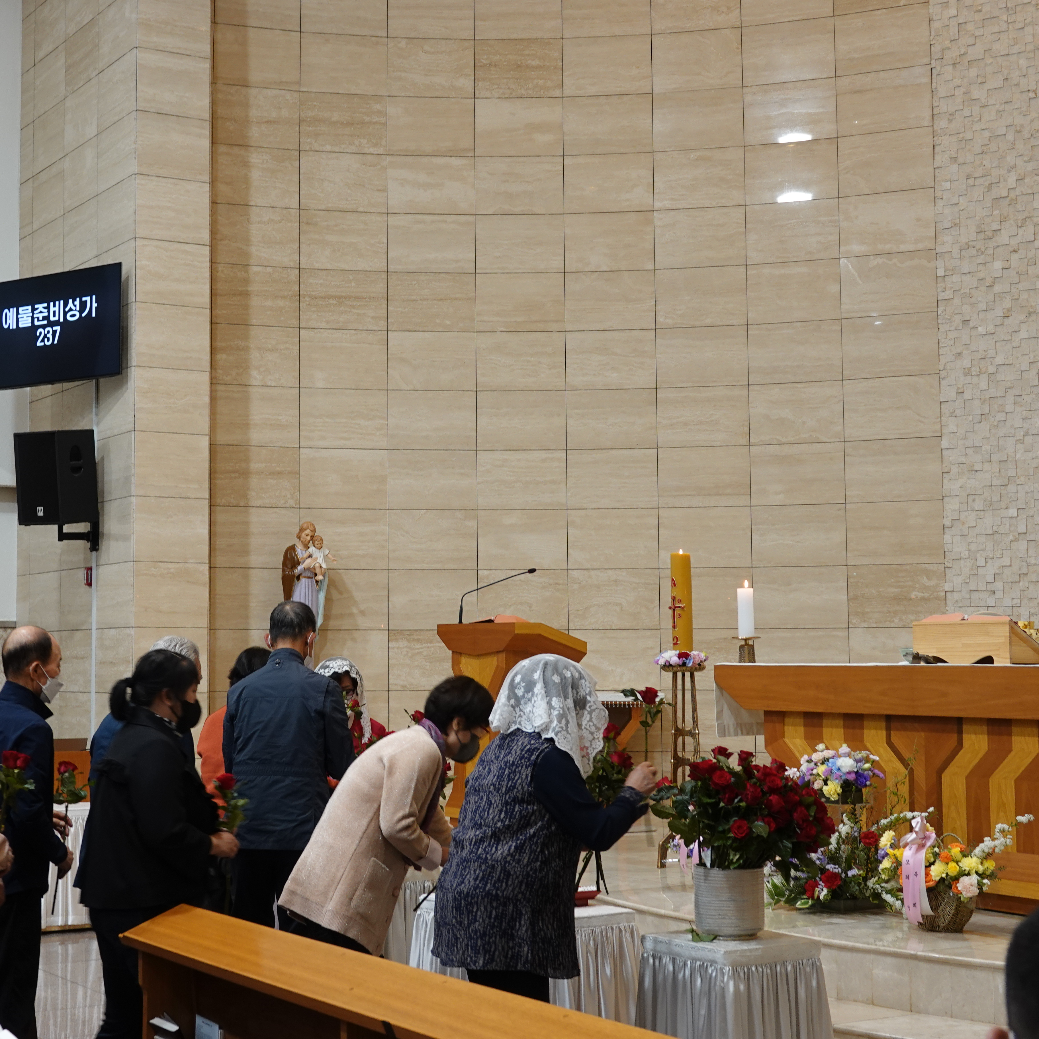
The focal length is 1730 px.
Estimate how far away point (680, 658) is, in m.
8.356
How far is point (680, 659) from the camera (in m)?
8.356
